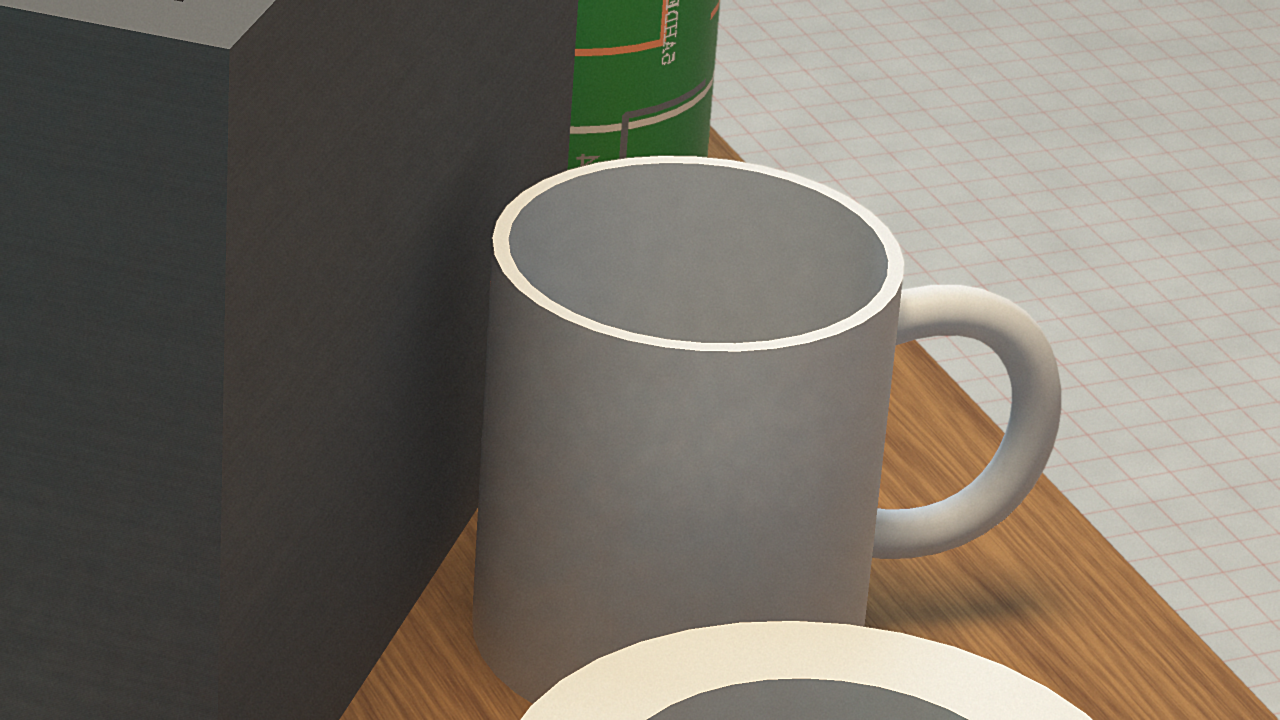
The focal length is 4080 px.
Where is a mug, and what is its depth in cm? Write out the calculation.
Position in the image: (709, 436)
Edges: (483, 423), (1050, 453)
Size in pixels = √((1050 - 483)² + (453 - 423)²) = 568 px
True size ≈ 11.4 cm
Distance from the camera = focal length × true size / size in pixels = 4080 × 11.4 / 568 = 81.9 cm
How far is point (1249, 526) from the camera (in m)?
2.337
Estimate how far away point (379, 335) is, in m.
0.758
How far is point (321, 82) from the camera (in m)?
0.695
